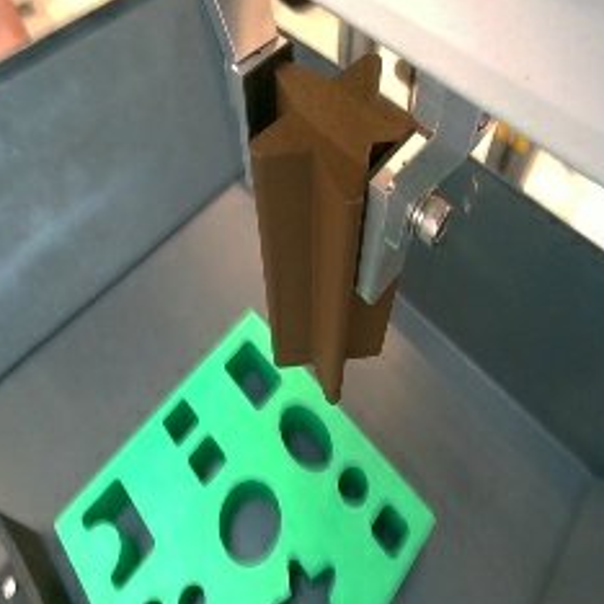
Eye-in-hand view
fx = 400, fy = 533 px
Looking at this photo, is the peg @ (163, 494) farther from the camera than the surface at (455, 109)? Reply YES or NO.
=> YES.
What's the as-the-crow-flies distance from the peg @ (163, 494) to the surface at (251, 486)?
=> Around 7.7 centimeters.
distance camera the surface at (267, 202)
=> Around 12.9 centimeters.
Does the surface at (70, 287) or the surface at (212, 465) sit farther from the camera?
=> The surface at (70, 287).
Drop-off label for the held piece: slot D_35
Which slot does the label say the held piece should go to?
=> Slot D_35
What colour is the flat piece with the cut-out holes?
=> Bright green
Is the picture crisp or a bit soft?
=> The picture is a bit soft and low in resolution, though the main shapes are still clear.
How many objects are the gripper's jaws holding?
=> The jaws are holding one object.
